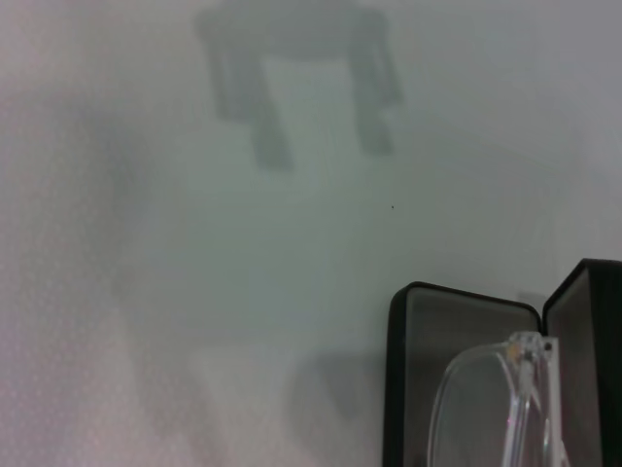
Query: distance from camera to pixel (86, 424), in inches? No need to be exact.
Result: 8 in
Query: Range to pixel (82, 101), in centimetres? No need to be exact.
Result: 25 cm
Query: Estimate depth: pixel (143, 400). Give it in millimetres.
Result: 216 mm
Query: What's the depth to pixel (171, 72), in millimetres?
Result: 266 mm
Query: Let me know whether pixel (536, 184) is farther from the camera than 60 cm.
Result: No
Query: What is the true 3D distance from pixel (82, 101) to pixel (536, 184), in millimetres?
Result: 224 mm
